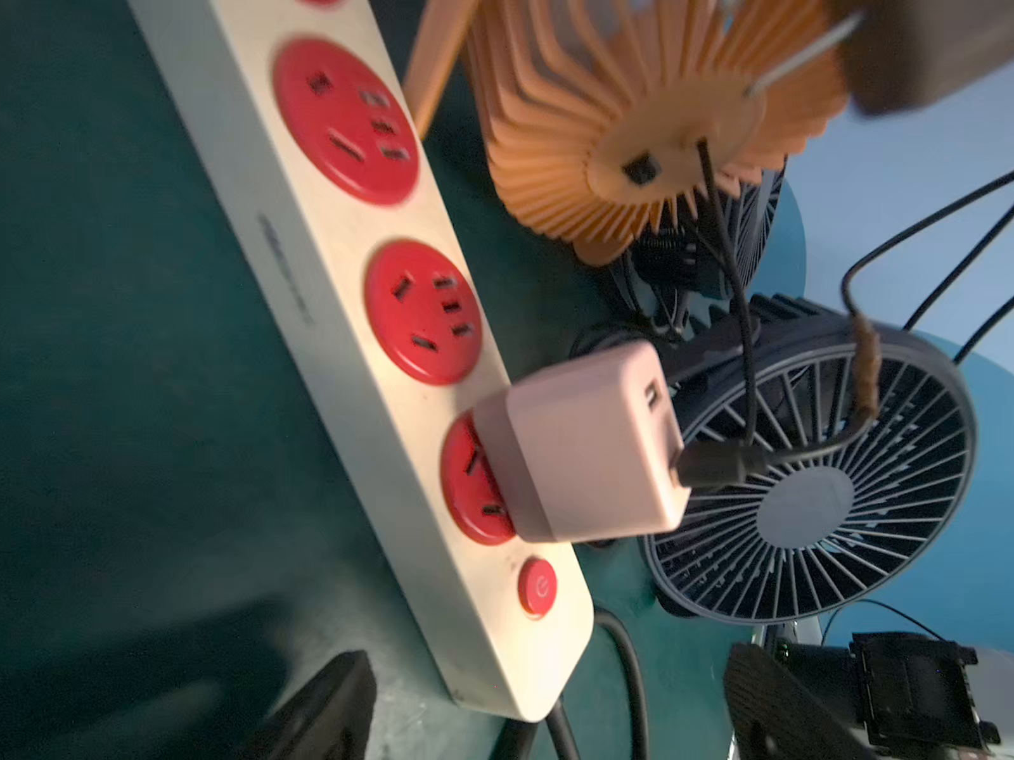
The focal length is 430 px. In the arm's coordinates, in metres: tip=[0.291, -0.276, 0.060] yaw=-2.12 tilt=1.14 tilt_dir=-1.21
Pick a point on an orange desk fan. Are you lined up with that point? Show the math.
Orange desk fan: pixel (603, 85)
Going straight down, the gripper lands at: (490, 625)
Gap right in the image ~ -0.014 m, after correcting for the viewing angle (in raw pixels, the point is right of the landing spot)
Gap up in the image ~ 0.123 m
Image right, in the arm's axes = (cos(yaw), sin(yaw)) = (cos(-2.12), sin(-2.12)) = (-0.522, -0.853)
Image up, in the arm's axes = (-sin(yaw), cos(yaw)) = (0.853, -0.522)
Move = gap right * image right + gap up * image up = -0.014 * (-0.522, -0.853) + 0.123 * (0.853, -0.522) = (0.112, -0.052) m
Target = tip + move = (0.291, -0.276) + (0.112, -0.052) = (0.403, -0.328) m
Length of the move = sqrt(0.112**2 + (-0.052)**2) = 0.123 m
Lined up (within 0.02 m)? 0.123 >= 0.02, so no
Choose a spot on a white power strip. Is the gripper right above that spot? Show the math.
White power strip: pixel (311, 230)
Going straight down, the gripper lands at: (490, 625)
Gap right in the image ~ -0.058 m
Gap up in the image ~ 0.074 m
Image right, in the arm's axes = (cos(yaw), sin(yaw)) = (cos(-2.12), sin(-2.12)) = (-0.522, -0.853)
Image up, in the arm's axes = (-sin(yaw), cos(yaw)) = (0.853, -0.522)
Move = gap right * image right + gap up * image up = -0.058 * (-0.522, -0.853) + 0.074 * (0.853, -0.522) = (0.093, 0.011) m
Target = tip + move = (0.291, -0.276) + (0.093, 0.011) = (0.384, -0.265) m
Length of the move = sqrt(0.093**2 + 0.011**2) = 0.094 m
Lined up (within 0.02 m)? 0.094 >= 0.02, so no
